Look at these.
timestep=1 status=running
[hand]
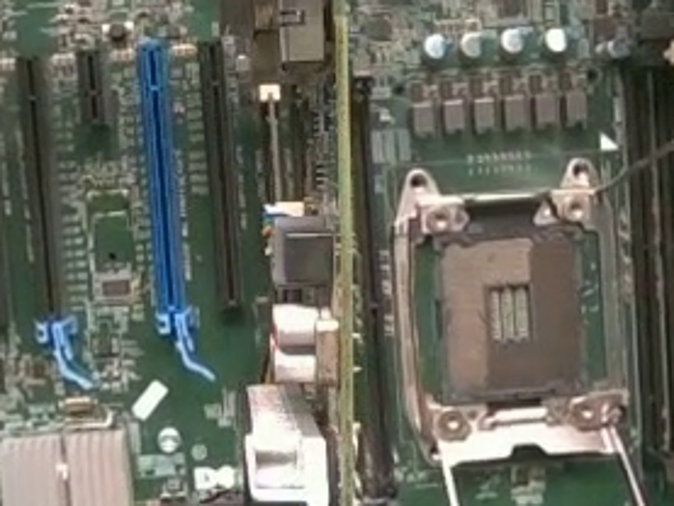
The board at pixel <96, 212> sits 32.3 cm from the camera.
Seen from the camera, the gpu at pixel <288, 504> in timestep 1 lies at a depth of 12.5 cm.
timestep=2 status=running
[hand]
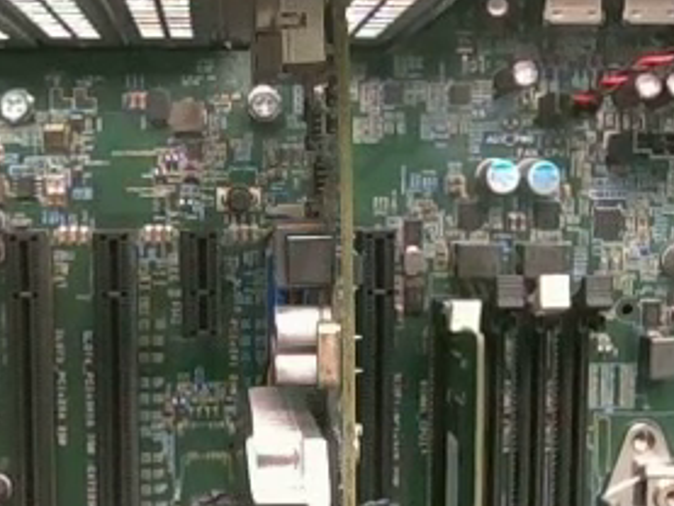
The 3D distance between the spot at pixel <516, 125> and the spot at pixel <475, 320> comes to 5.1 cm.
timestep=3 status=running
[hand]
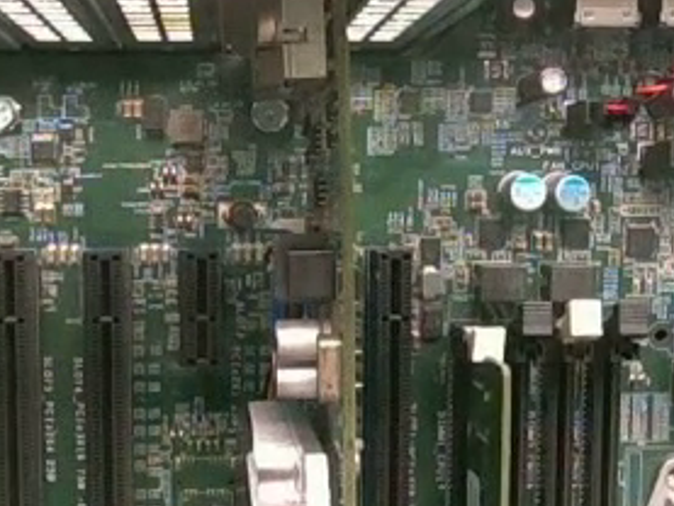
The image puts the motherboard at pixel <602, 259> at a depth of 22.0 cm.
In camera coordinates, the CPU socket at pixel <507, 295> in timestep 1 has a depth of 33.8 cm.
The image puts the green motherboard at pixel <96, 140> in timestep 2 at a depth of 22.2 cm.
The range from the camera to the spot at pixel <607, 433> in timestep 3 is 22.0 cm.
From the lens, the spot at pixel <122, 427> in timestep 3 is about 20.8 cm away.
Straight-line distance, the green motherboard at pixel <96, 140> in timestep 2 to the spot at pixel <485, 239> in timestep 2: 9.6 cm.
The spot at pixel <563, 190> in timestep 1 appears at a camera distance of 33.4 cm.
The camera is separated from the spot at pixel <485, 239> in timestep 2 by 23.5 cm.
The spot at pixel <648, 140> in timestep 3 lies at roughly 22.0 cm from the camera.
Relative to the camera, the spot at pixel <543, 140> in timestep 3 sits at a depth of 21.7 cm.
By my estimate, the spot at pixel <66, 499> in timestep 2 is 22.6 cm from the camera.
